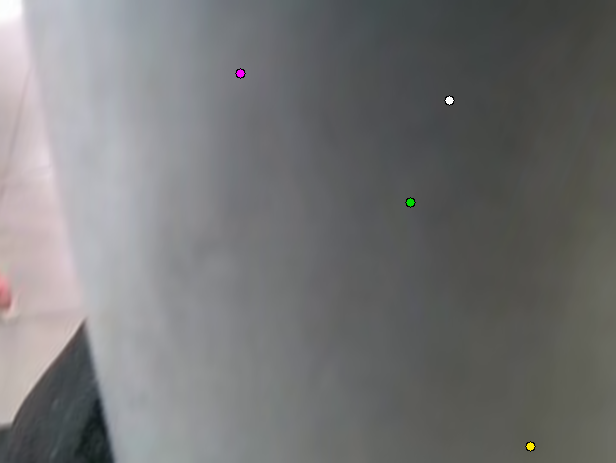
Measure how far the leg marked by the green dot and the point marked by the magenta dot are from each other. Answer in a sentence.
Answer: It comes to 1.6cm.
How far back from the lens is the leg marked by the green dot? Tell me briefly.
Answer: About 5.1cm from the camera.
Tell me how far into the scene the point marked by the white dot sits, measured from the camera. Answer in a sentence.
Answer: Its depth is about 4.7cm.
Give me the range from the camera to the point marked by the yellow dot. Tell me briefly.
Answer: About 6.0cm from the camera.
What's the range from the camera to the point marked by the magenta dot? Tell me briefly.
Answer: 4.9cm from the camera.
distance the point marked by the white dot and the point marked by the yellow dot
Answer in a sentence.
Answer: I'd say 3.1cm.
